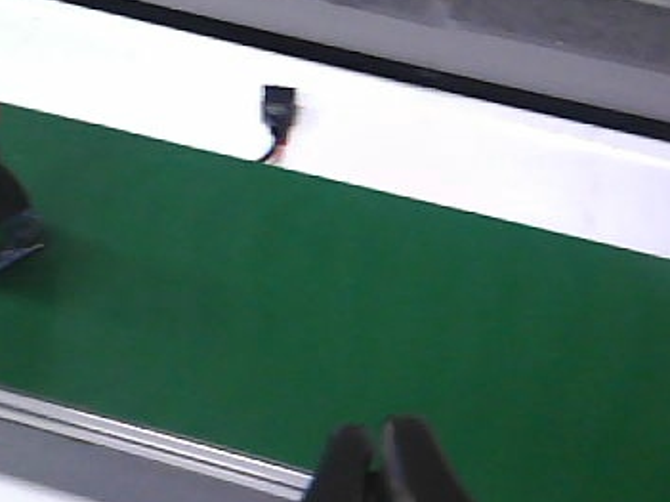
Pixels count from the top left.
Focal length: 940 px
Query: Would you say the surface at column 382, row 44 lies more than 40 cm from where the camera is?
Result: Yes.
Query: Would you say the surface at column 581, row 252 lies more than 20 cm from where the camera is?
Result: Yes.
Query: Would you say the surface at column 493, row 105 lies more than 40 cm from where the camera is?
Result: Yes.
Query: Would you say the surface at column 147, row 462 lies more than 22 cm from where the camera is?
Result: Yes.
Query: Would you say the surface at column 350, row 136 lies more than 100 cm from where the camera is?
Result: No.
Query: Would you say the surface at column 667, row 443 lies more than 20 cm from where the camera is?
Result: Yes.
